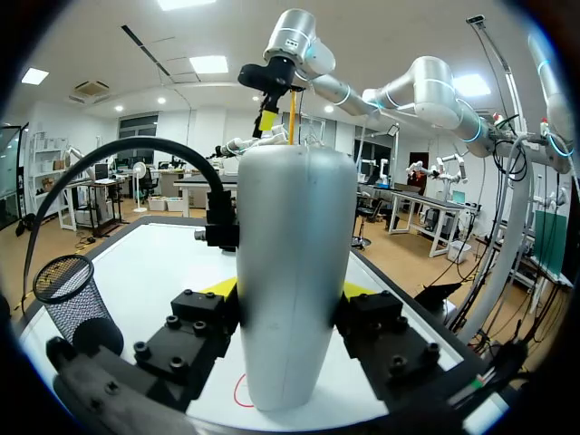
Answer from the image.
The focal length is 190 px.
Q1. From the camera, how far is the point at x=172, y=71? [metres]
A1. 2.175

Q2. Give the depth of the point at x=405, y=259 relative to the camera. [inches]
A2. 82.5

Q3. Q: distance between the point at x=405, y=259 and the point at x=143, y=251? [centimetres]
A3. 259.4

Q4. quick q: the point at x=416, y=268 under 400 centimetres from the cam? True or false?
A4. True.

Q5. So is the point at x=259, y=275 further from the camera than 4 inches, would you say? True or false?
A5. False.

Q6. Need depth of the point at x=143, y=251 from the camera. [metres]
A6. 0.318

